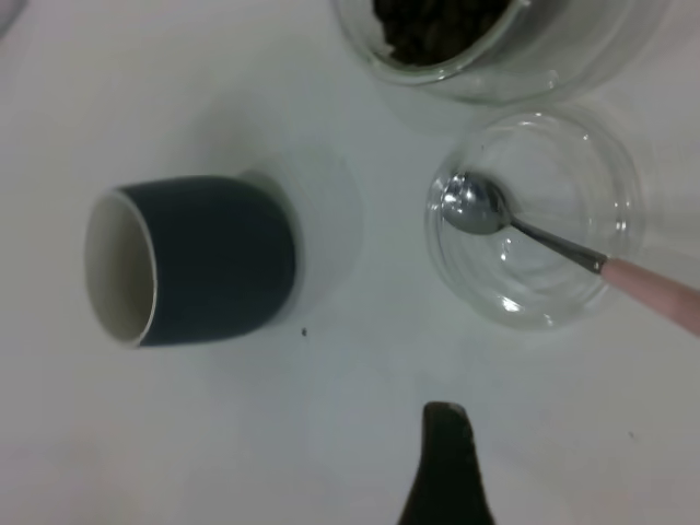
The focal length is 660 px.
Prompt: Is the point at (97, 159) further back in the scene than the point at (444, 67)?
[A] No
[B] Yes
Response: B

Prompt: Is the point at (281, 326) further back in the scene than the point at (564, 187)?
[A] No
[B] Yes
Response: B

Prompt: Is the point at (693, 190) further back in the scene than the point at (63, 174)?
[A] Yes
[B] No
Response: B

Prompt: I want to know how far the point at (693, 190) is from the point at (281, 326).
[A] 46.9 centimetres
[B] 11.4 centimetres
[C] 23.1 centimetres
Response: C

Prompt: How far from the point at (97, 159) is the point at (444, 67)?
[A] 19.5 centimetres
[B] 27.4 centimetres
[C] 38.3 centimetres
Response: C

Prompt: Measure the straight-line distance from the point at (324, 196) to the point at (564, 187).
[A] 7.5 centimetres
[B] 13.3 centimetres
[C] 4.2 centimetres
[D] 2.4 centimetres
Response: B

Prompt: Depth to the point at (324, 196), please.
[A] 11.3 centimetres
[B] 6.4 centimetres
[C] 19.9 centimetres
[D] 35.2 centimetres
Response: D

